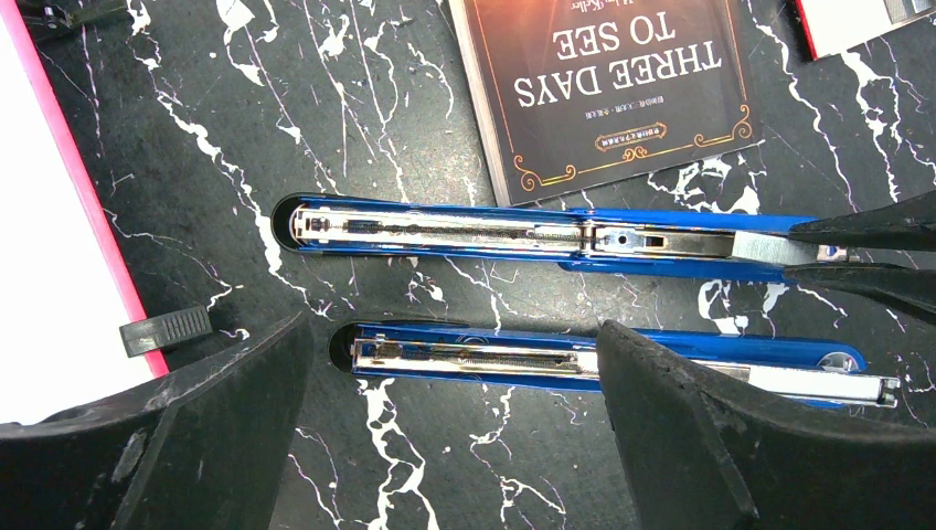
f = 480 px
State whether the book at (609, 80) appears left or right of the gripper.
=> right
